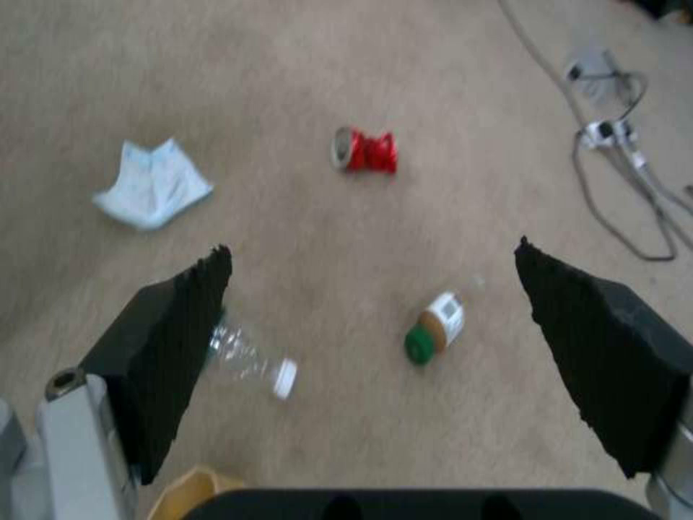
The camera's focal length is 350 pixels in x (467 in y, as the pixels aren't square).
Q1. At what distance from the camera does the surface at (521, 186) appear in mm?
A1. 793 mm

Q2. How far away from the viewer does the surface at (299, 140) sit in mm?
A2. 621 mm

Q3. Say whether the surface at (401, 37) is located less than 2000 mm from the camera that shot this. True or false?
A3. true

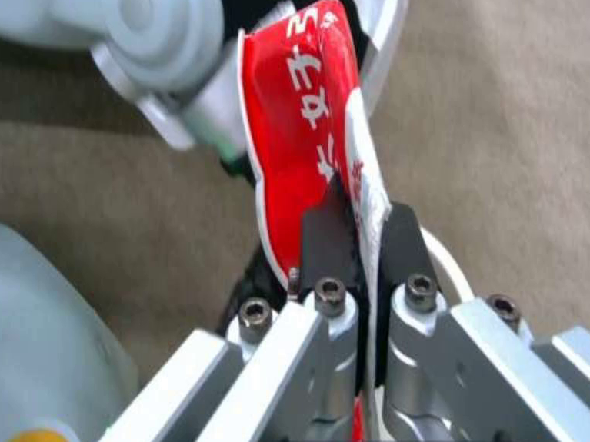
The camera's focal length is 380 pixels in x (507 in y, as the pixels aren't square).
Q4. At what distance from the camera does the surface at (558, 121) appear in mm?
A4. 1009 mm

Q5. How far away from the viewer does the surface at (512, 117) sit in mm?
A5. 986 mm

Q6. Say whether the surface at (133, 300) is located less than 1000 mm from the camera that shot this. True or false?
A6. true

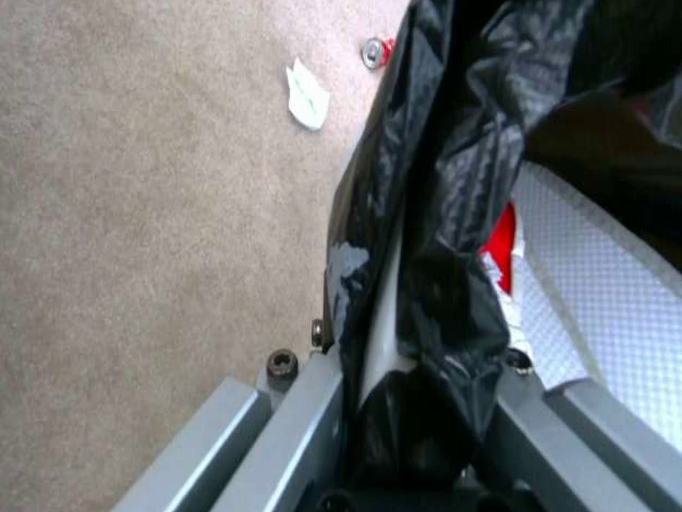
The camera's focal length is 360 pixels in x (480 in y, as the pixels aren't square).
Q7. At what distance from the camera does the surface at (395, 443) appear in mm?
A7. 86 mm

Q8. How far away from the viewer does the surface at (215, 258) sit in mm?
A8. 474 mm

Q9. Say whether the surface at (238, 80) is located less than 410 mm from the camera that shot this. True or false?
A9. false

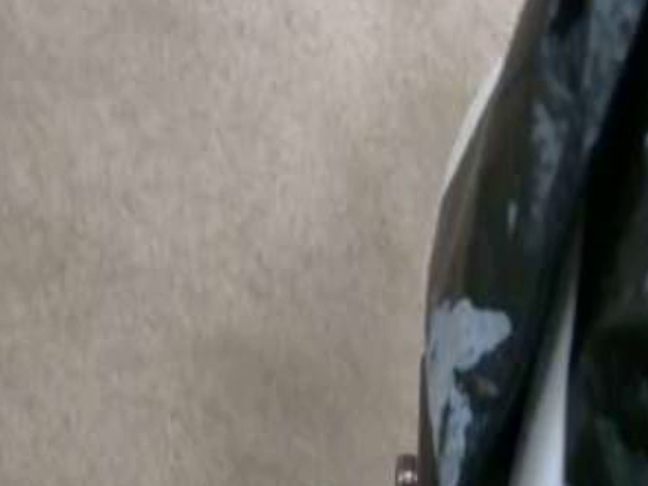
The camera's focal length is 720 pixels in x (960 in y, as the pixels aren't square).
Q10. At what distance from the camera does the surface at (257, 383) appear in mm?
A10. 405 mm

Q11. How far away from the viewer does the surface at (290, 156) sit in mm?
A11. 455 mm

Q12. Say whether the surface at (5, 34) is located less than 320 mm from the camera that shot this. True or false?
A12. false

